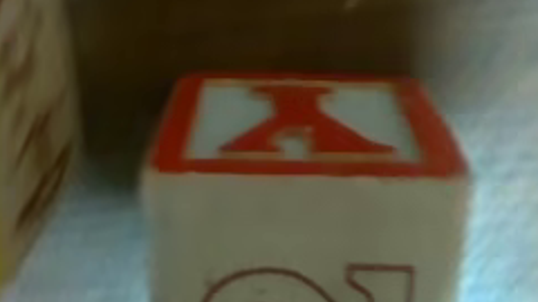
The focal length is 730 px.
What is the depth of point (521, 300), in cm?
10.7
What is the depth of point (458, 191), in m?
0.066
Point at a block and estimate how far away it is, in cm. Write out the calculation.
Position in the image: (305, 173)
Edge pixels: (151, 253), (460, 253)
Size in the image = 460 - 151 = 309 px
Physical size ~ 2.9 cm
Distance = focal length * physical size / size in the image = 730 * 2.9 / 309 = 6.9 cm
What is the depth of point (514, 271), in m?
0.105
